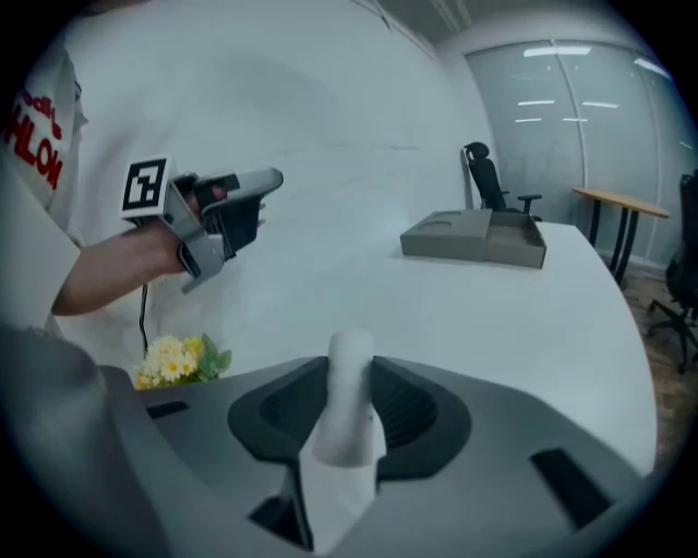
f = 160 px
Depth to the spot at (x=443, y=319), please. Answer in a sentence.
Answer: The spot at (x=443, y=319) sits about 24.0 cm away.
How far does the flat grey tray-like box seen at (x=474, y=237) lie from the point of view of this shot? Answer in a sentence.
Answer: That's 30.7 cm.
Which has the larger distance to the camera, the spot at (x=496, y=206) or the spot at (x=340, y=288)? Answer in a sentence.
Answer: The spot at (x=496, y=206), it's more distant.
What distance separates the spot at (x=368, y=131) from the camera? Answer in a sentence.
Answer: I'd estimate 42.2 cm.
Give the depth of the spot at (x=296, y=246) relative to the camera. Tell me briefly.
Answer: Roughly 35.8 cm from the viewpoint.
